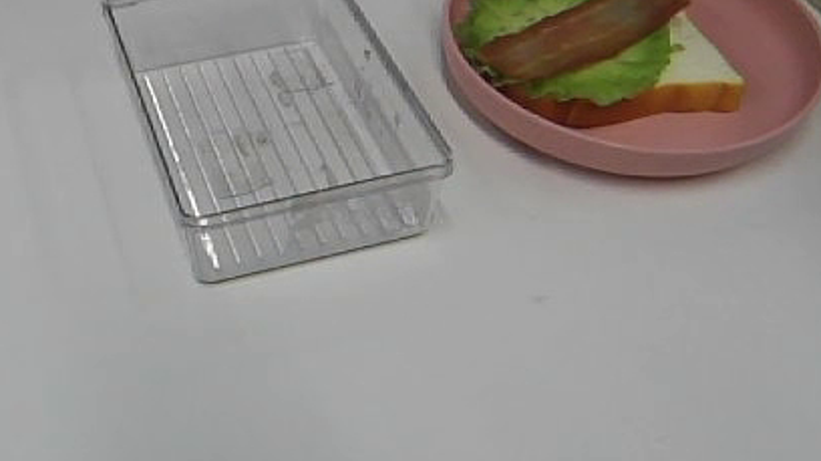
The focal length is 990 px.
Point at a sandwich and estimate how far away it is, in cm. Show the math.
Location: (586, 53)
Opposite edges: (470, 62), (704, 36)
Size in pixels = sqrt((704 - 470)^2 + (62 - 36)^2) = 235 px
Physical size: about 13.6 cm
Distance = focal length * physical size / size in pixels = 990 * 13.6 / 235 = 57.3 cm
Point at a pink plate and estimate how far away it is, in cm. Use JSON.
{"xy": [761, 25], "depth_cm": 58.5}
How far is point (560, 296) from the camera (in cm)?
47.3
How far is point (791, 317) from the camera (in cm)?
46.5
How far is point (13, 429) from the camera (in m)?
0.42
